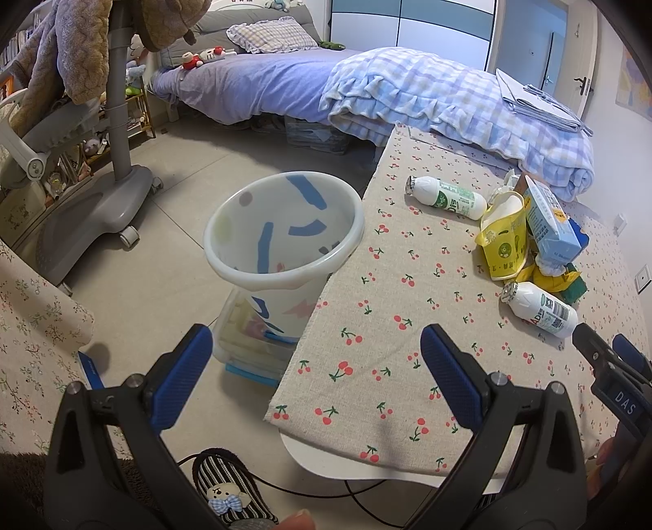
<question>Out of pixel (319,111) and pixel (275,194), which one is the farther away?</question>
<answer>pixel (319,111)</answer>
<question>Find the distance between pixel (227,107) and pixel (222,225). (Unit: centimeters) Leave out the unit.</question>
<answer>89.7</answer>
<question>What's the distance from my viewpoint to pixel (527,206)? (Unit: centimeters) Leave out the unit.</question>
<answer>20.9</answer>
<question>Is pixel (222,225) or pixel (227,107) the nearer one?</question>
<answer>pixel (222,225)</answer>
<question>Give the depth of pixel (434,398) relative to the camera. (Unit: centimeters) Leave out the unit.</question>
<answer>15.5</answer>
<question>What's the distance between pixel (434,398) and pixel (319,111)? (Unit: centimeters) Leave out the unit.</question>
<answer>69.4</answer>
